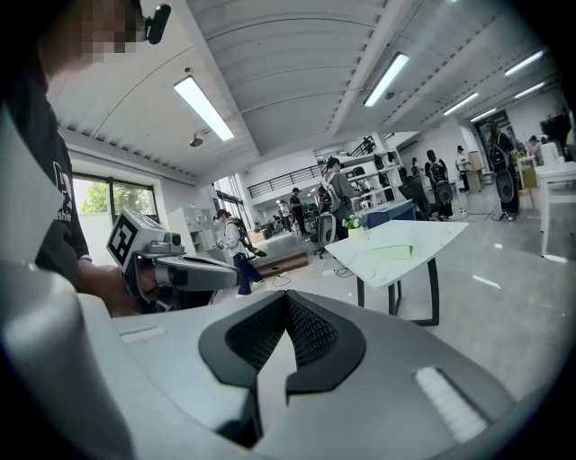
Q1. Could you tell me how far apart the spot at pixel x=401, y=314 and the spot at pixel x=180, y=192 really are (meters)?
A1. 4.183 m.

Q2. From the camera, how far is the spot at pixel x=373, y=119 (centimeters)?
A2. 277.8 cm.

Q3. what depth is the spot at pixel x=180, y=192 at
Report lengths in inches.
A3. 103.1 in.

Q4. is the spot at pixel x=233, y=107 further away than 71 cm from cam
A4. Yes.

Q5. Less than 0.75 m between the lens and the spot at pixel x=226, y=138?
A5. No.

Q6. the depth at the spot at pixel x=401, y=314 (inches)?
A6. 32.8 in.

